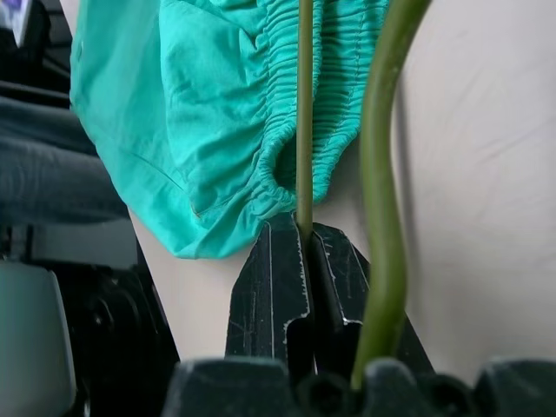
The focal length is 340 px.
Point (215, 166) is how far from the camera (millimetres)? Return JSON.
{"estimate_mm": 137}

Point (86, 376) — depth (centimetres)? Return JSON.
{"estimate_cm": 33}

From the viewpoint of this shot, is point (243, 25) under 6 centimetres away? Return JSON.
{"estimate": false}

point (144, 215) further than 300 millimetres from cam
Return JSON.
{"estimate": false}

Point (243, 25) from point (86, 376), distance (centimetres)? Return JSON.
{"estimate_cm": 35}

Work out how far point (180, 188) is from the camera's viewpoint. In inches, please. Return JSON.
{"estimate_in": 7}

